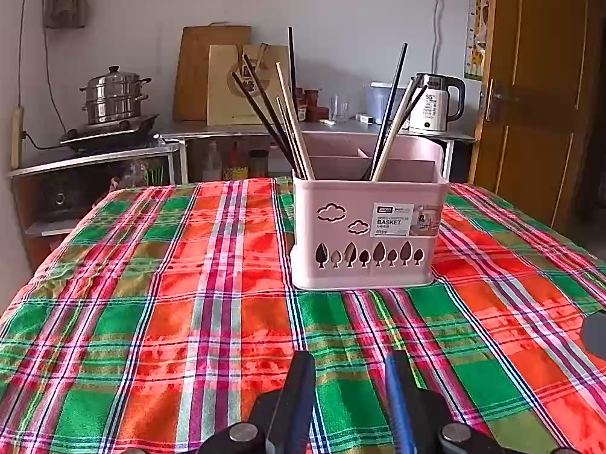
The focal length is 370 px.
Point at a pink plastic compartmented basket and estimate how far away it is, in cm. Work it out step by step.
Location: (359, 234)
Opposite edges: (294, 210), (440, 214)
Span in pixels = sqrt((440 - 294)^2 + (214 - 210)^2) = 146 px
Real span: about 13.9 cm
Depth = focal length * real span / span in pixels = 370 * 13.9 / 146 = 35.2 cm
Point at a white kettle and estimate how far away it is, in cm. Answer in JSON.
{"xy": [429, 117], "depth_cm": 129.8}
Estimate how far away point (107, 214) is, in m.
0.486
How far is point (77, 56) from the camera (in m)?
1.127
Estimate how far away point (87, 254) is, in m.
0.375
